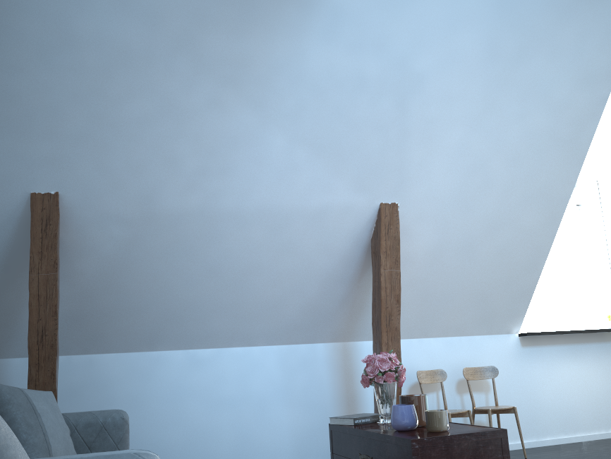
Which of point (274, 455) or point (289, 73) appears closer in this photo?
point (289, 73)

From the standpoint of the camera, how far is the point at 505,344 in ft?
17.4

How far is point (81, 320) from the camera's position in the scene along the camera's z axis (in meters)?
4.17

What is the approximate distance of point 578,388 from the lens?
5443 mm

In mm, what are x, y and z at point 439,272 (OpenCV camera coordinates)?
(1040, 331, 4808)

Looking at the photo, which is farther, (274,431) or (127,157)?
(274,431)

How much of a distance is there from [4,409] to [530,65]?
3.68 meters

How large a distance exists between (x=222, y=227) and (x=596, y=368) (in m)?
3.70

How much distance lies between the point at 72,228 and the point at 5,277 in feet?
1.69

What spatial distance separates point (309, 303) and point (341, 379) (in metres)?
0.69

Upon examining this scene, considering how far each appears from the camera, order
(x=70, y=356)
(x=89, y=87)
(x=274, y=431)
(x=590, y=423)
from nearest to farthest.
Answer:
(x=89, y=87)
(x=70, y=356)
(x=274, y=431)
(x=590, y=423)

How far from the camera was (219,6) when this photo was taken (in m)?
3.48

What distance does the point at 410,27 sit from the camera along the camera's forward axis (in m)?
3.82

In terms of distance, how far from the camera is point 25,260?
387 centimetres

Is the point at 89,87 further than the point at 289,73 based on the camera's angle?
No

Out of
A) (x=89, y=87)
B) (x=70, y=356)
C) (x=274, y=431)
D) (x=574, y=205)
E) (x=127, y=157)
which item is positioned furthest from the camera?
(x=574, y=205)

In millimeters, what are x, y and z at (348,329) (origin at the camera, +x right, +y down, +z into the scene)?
(337, 775, 4833)

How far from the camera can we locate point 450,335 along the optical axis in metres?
5.16

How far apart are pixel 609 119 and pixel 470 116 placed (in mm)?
1560

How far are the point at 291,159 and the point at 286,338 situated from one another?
1447 mm

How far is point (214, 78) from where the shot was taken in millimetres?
3653

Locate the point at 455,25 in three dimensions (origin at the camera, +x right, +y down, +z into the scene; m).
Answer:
(0.93, -1.26, 3.89)

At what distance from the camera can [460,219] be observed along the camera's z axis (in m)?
4.62
